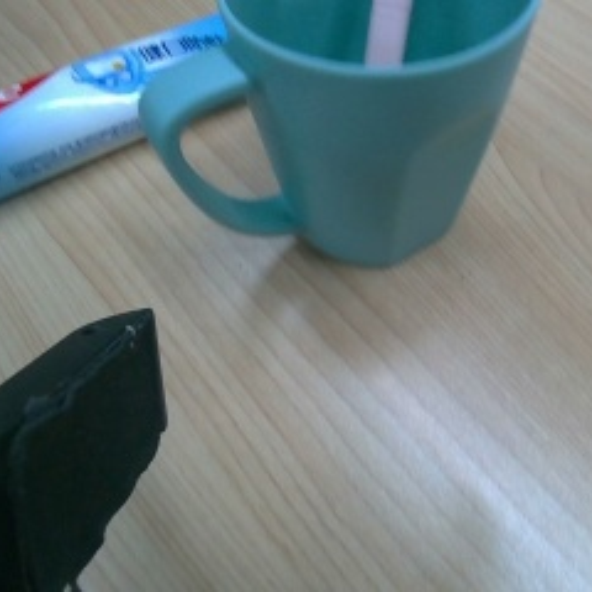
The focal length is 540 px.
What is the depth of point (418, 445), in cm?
18.2
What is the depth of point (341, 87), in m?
0.127
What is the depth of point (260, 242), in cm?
21.9
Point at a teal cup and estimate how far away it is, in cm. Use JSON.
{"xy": [373, 129], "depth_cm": 13.9}
